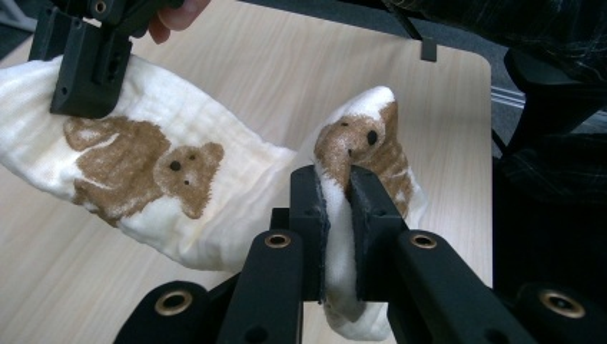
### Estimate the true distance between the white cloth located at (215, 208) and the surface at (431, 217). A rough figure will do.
0.23 m

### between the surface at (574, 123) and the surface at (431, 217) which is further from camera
The surface at (574, 123)

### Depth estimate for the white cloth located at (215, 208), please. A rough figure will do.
0.14 m

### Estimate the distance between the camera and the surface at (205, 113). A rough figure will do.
0.16 m

